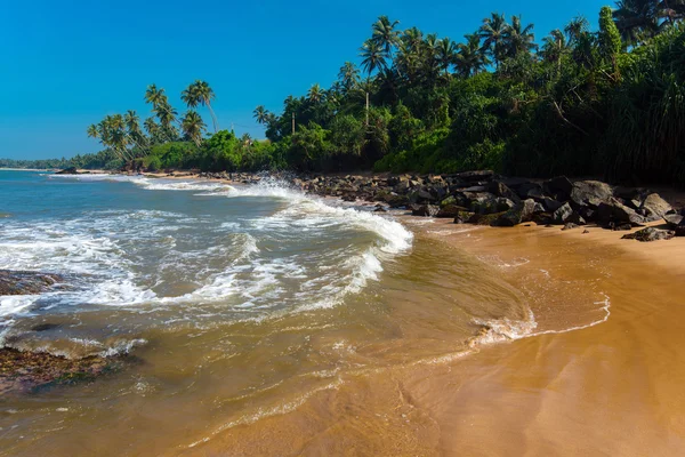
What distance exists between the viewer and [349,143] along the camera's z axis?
42.1m

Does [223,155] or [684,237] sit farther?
[223,155]

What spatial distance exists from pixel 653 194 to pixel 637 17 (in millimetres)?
42304

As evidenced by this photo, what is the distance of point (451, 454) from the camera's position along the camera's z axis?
110 inches

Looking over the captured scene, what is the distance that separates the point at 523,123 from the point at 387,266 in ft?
67.4

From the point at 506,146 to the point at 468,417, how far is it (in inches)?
950

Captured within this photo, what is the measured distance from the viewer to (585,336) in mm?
4723

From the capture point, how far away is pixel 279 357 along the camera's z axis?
4348mm

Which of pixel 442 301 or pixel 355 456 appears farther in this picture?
pixel 442 301

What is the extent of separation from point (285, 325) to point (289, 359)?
0.96m

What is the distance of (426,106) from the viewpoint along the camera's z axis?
44812mm

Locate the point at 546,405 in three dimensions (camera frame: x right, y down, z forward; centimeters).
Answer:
(168, 145, 332)

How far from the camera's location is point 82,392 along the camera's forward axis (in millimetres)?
3715

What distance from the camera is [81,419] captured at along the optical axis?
3275 mm

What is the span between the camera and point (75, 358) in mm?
4426

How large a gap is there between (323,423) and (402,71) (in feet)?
178

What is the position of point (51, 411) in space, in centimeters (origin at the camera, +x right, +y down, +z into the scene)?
(-244, 154, 339)

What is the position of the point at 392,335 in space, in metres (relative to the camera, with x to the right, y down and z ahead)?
(0.61, 1.31, 4.94)

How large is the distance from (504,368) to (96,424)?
12.0 feet

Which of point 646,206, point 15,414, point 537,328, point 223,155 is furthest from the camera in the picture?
point 223,155

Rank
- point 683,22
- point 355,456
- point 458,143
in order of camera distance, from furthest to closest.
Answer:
point 458,143 > point 683,22 > point 355,456

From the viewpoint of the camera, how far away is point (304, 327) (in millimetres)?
5133

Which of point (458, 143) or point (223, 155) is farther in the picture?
point (223, 155)
